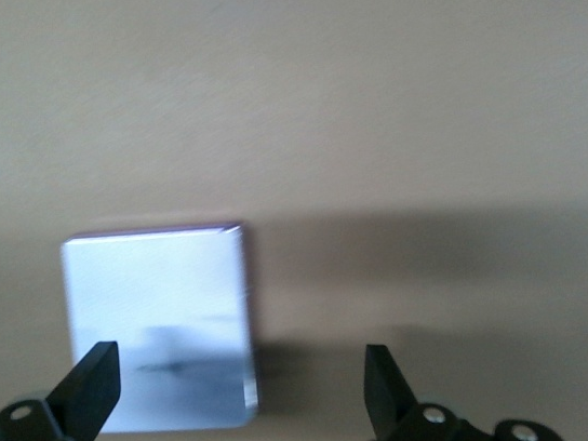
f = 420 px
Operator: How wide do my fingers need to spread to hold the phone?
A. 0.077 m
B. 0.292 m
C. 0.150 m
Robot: A
